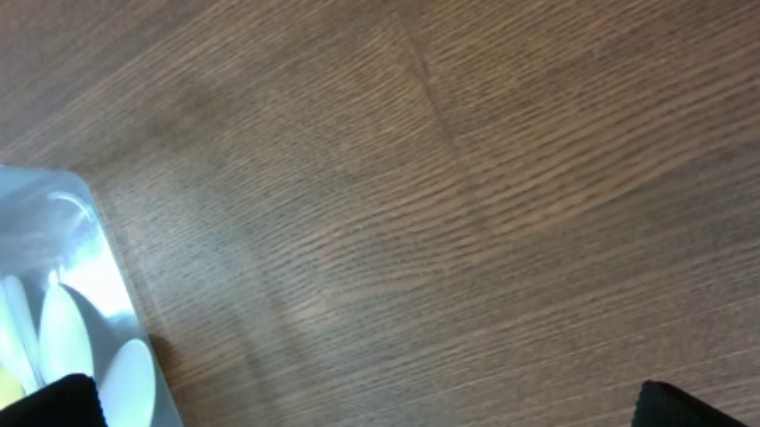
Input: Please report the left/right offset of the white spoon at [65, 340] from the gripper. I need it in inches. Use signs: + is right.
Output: -6.0
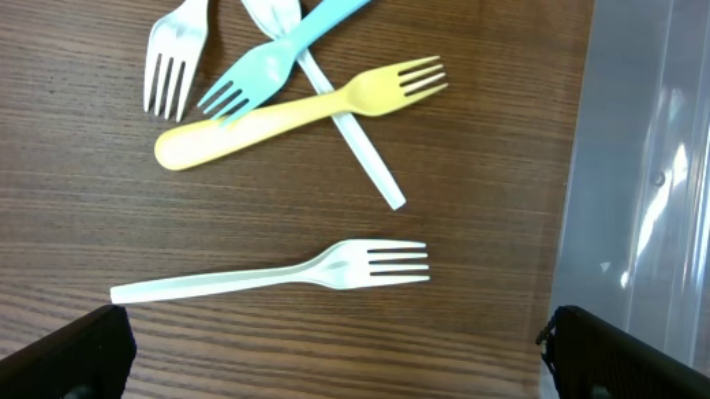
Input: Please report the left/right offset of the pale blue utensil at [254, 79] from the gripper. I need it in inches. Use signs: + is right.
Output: -1.8
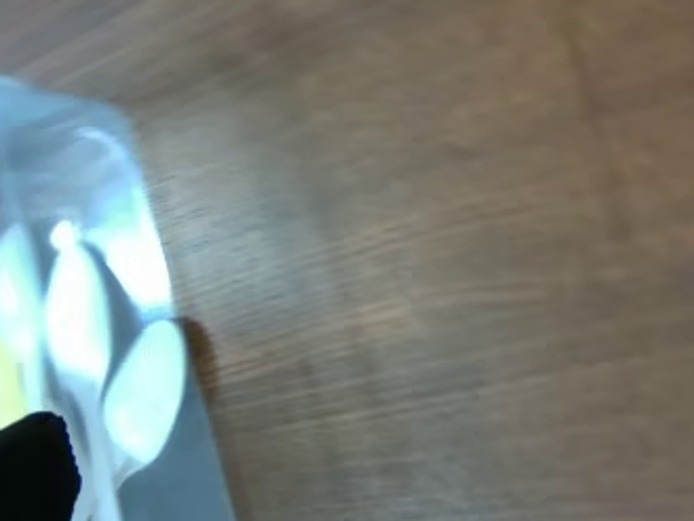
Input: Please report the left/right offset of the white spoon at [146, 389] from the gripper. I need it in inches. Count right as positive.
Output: -4.0
